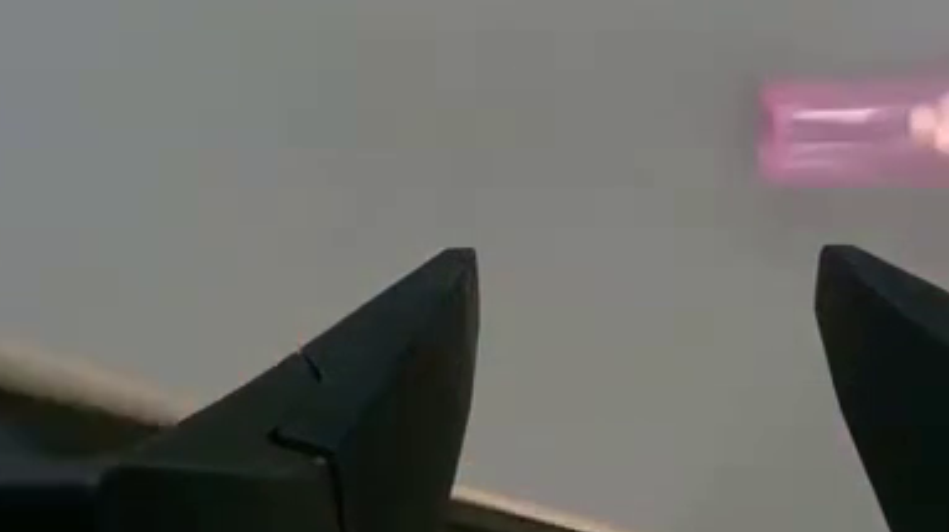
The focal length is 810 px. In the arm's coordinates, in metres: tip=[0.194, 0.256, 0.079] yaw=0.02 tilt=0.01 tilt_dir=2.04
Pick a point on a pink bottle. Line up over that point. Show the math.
Pink bottle: pixel (932, 129)
Where the gripper would land: (638, 115)
Error right in the picture ≈ 0.065 m
Error up in the picture ≈ -0.001 m
Picture right, in the arm's axes = (cos(yaw), sin(yaw)) = (cos(0.02), sin(0.02)) = (1.000, 0.020)
Picture up, in the arm's axes = (-sin(yaw), cos(yaw)) = (-0.020, 1.000)
Move = error right × picture right + error up × picture up = 0.065 × (1.000, 0.020) + (-0.001) × (-0.020, 1.000) = (0.065, 0.000) m
Goal = tip + move = (0.194, 0.256) + (0.065, 0.000) = (0.259, 0.256) m
Distance to move = √(0.065² + 0.000²) = 0.065 m
Already lined up (within 0.02 m)? 0.065 ≥ 0.02, so no
